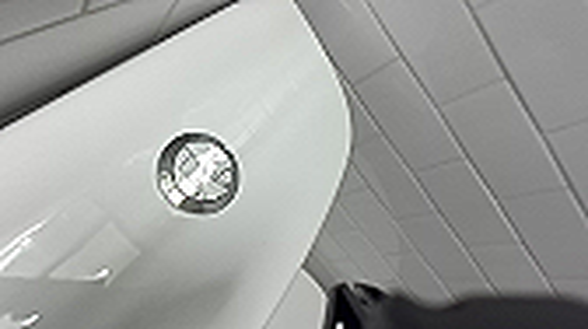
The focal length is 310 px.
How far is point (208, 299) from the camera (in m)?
0.195
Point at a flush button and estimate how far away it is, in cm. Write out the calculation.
Pixel: (197, 173)
Opposite edges: (159, 173), (236, 173)
Apparent span = 236 - 159 = 77 px
Physical span ≈ 5.2 cm
Depth = focal length × physical span / apparent span = 310 × 5.2 / 77 = 20.9 cm
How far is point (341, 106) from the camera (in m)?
0.336
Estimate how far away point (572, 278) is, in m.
0.427
